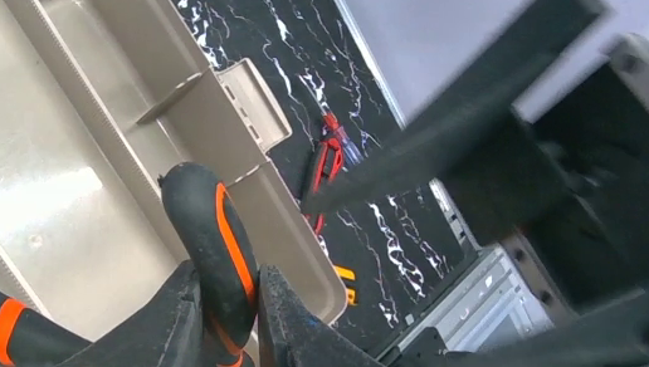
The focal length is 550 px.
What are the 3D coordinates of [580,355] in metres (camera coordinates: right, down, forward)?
(0.077, 0.053, 0.177)

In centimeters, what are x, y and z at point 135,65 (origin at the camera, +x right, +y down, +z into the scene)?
(-19.9, -12.4, 55.4)

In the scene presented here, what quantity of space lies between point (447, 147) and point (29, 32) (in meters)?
0.31

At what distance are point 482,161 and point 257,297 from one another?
0.14 m

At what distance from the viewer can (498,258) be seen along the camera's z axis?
0.88 meters

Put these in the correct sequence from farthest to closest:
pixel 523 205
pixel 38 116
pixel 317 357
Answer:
pixel 38 116
pixel 523 205
pixel 317 357

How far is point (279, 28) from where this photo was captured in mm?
705

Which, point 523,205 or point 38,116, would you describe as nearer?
point 523,205

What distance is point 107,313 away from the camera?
1.218ft

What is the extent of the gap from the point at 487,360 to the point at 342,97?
1.938ft

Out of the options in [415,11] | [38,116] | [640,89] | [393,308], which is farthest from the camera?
[415,11]

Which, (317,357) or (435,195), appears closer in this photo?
(317,357)

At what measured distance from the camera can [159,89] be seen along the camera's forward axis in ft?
1.79

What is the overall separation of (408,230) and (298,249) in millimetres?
264

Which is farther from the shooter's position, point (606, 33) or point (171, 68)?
point (606, 33)

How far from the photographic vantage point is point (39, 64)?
1.237ft

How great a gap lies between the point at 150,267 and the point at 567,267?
28.5 cm

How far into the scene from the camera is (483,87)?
206 mm

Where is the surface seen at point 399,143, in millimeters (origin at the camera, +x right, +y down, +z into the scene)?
(27, -14, 210)

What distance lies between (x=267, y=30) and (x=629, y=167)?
0.55 meters

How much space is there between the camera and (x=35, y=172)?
0.36m

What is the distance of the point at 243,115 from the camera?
502 mm

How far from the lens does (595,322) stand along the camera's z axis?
0.18 m
